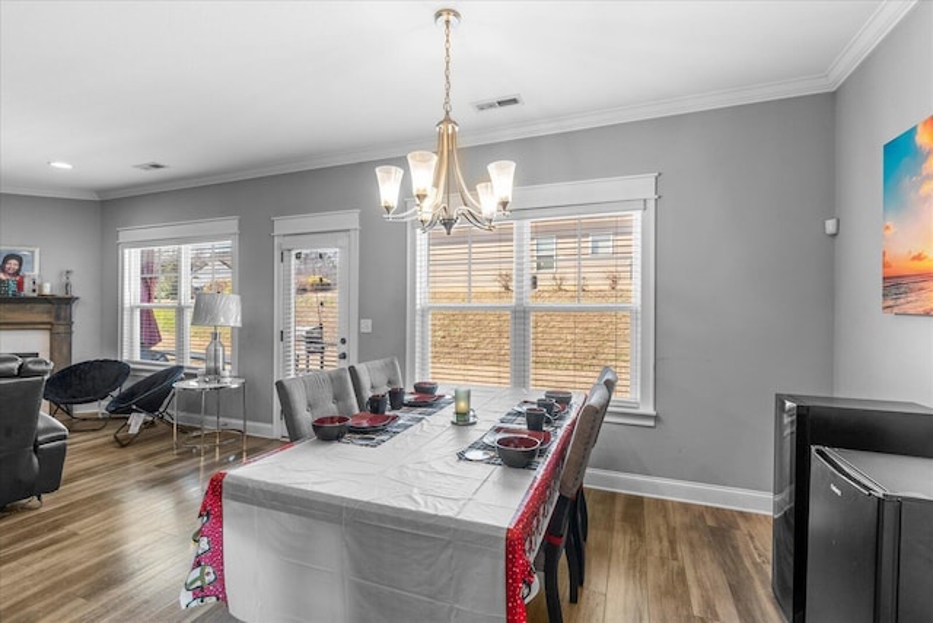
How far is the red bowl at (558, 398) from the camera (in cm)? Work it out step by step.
Opposite edges: (546, 390), (570, 404)
Real size: about 15.4 cm
Size in pixels = sqrt((570 - 546)^2 + (404 - 390)^2) = 28 px
Focal length: about 470 px
Depth = focal length * real size / size in pixels = 470 * 15.4 / 28 = 258.5 cm
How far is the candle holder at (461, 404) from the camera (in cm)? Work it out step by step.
Opposite edges: (462, 387), (463, 425)
Real size: about 18.2 cm
Size in pixels = sqrt((463 - 462)^2 + (425 - 387)^2) = 38 px
Depth = focal length * real size / size in pixels = 470 * 18.2 / 38 = 225.1 cm
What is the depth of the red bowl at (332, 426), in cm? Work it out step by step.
Opposite edges: (311, 427), (348, 427)
Real size: about 15.2 cm
Size in pixels = 348 - 311 = 37 px
Depth = focal length * real size / size in pixels = 470 * 15.2 / 37 = 193.1 cm
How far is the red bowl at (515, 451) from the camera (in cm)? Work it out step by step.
Opposite edges: (495, 446), (540, 446)
Real size: about 15.9 cm
Size in pixels = 540 - 495 = 45 px
Depth = focal length * real size / size in pixels = 470 * 15.9 / 45 = 166.1 cm
